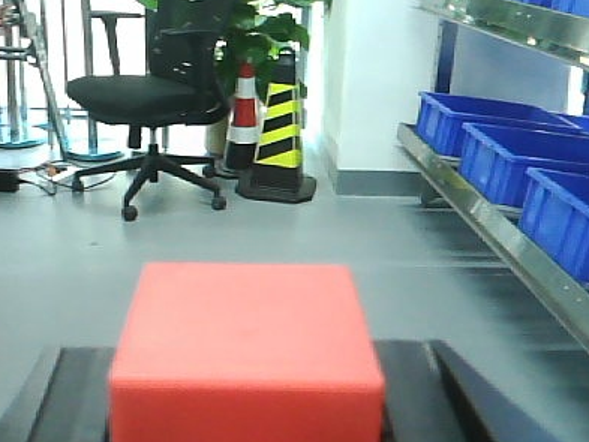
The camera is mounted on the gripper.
Input: How far does the camera sit from the office chair at 152,98? Round it. Don't use digits.
Output: Two hundred sixty-six centimetres
Input: Camera distance of the magnetic block at 246,418? Round it. Don't use digits.
Output: Eight centimetres
Input: Please compute the straight-line distance between the office chair at 152,98 and the steel shelf rail at 535,262. Round it. Don't use digits.
Output: One hundred fifty-one centimetres
Input: Taking depth into account, what's the distance between pixel 484,147 and the magnetic block at 246,418? Round it. Don't use digits.
Output: Two hundred fifteen centimetres
Input: From this vantage point, how far off is the steel shelf rail at 535,262? Round it. Don't use digits.
Output: One hundred seventy-six centimetres
Input: How much farther into the scene does pixel 18,116 lie than pixel 490,129? Round it. Don't use digits.
Output: One hundred thirty-six centimetres
